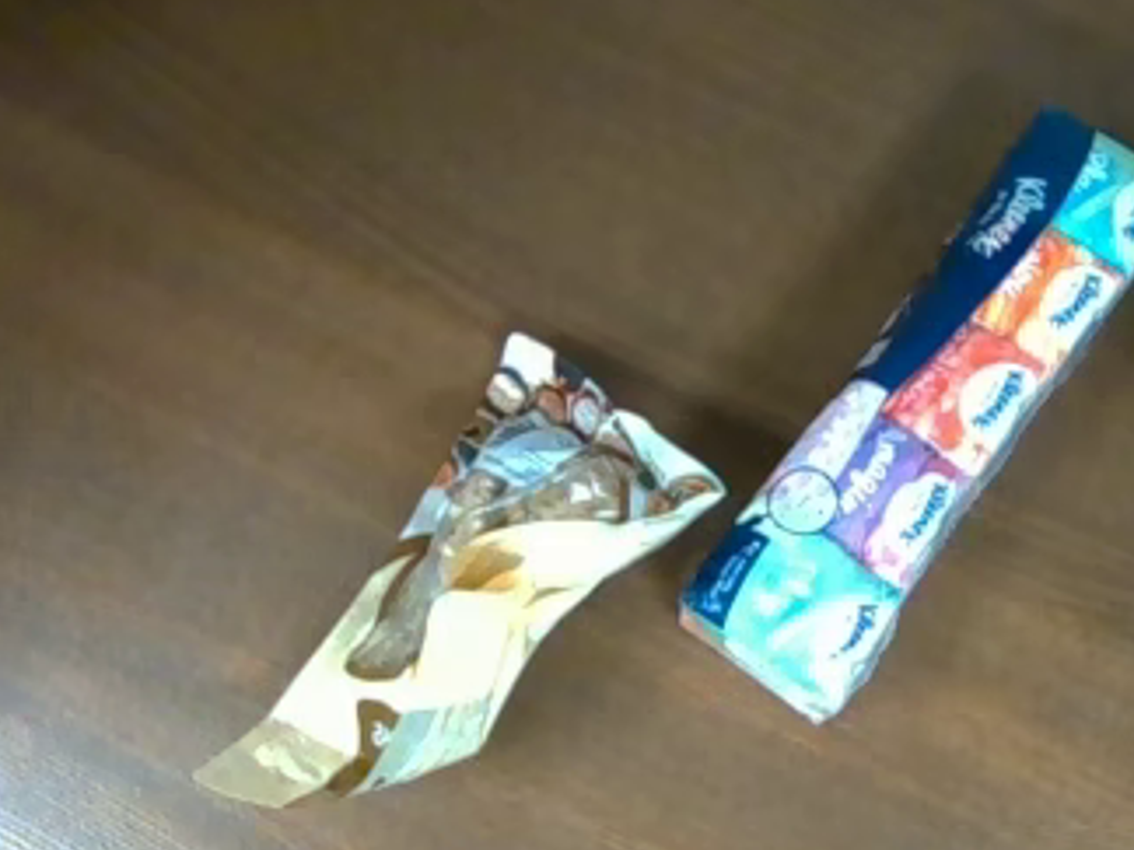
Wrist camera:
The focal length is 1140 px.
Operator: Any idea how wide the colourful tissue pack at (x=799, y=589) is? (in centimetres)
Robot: about 7 centimetres
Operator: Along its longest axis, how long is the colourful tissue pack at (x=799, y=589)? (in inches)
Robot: about 10 inches
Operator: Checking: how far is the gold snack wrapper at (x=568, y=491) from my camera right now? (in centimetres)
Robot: about 43 centimetres
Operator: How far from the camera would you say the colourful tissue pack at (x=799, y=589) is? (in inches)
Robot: about 16 inches
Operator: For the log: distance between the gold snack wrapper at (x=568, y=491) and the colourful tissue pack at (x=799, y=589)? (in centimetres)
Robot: about 9 centimetres
